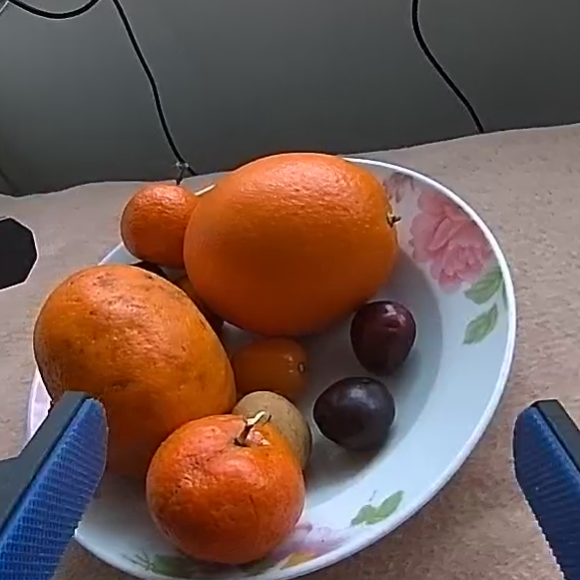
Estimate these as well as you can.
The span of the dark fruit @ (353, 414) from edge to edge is 2.3 centimeters.
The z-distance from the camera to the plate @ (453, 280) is 20.2 centimeters.
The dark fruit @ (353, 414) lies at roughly 17.7 centimeters from the camera.
